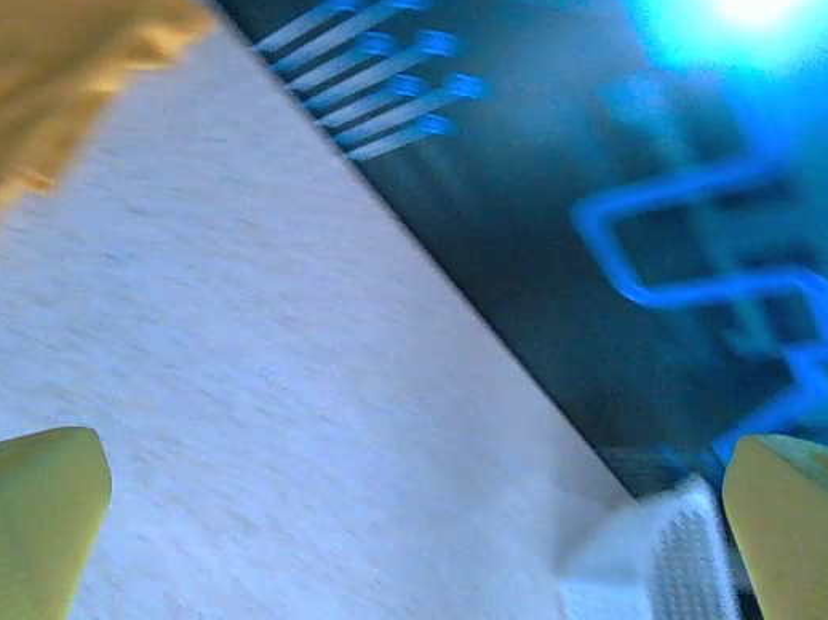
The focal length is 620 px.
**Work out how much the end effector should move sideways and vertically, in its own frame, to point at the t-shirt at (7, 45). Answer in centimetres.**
left by 18.8, up by 2.2

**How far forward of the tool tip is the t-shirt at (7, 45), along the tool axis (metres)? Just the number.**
0.219

